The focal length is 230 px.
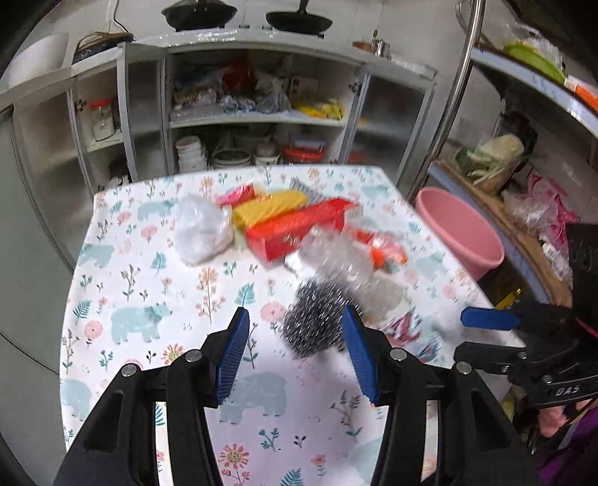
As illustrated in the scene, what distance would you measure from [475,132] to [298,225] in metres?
0.572

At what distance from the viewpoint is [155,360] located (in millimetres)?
148

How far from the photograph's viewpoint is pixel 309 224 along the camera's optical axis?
23.7cm

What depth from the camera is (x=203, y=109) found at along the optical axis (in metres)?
0.753

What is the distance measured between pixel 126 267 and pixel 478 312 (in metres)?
0.349

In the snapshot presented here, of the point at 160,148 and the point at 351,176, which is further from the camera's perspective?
the point at 160,148

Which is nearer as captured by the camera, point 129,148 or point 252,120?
point 129,148

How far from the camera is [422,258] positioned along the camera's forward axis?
0.288 meters

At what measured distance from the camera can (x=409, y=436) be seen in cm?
4.0

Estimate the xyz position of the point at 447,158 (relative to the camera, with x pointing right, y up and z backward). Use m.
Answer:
(0.427, 0.273, -0.518)

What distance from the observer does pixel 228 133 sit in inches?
45.11

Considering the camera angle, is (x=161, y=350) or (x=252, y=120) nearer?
(x=161, y=350)

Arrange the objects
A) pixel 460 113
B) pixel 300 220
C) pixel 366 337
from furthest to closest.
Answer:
pixel 460 113
pixel 300 220
pixel 366 337

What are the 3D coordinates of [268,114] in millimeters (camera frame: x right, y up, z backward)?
(-126, 601, -856)

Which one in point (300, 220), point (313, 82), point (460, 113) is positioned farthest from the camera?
point (313, 82)

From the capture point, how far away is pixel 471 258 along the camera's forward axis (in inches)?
11.64

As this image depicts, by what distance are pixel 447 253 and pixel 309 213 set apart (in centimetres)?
22.2

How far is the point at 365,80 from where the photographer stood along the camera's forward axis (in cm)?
70.9

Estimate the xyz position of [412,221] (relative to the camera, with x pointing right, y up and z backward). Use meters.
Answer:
(0.184, 0.053, -0.338)

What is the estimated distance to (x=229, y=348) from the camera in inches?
3.36

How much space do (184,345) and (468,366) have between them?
19.2cm

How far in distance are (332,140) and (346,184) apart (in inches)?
31.22

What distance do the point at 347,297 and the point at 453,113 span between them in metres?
0.626
